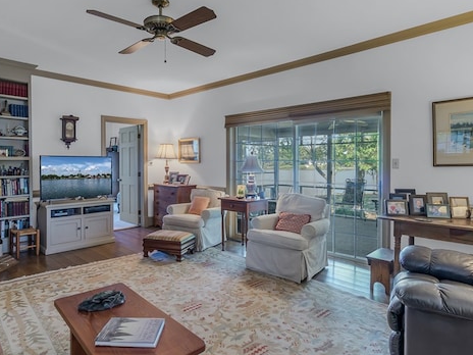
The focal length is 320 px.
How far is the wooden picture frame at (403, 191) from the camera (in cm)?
337.3
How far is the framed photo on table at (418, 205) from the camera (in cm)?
317.0
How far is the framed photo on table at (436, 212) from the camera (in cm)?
300.4
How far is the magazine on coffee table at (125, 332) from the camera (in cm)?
158.8
